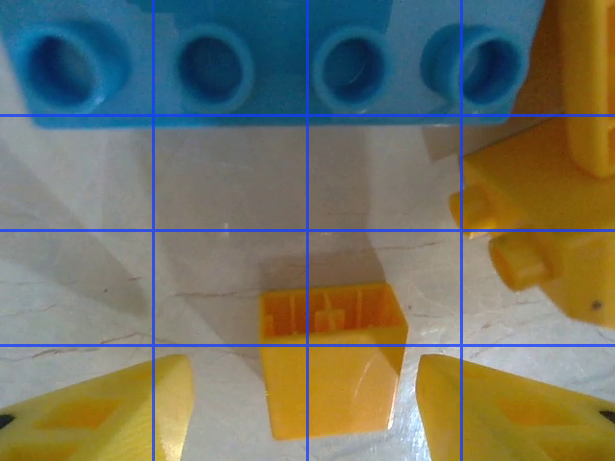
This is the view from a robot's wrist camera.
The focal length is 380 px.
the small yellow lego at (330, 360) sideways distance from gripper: Right: 0.005 m.
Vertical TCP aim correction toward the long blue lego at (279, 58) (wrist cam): Up.
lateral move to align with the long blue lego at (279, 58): Left: 0.003 m.
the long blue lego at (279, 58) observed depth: 0.043 m.
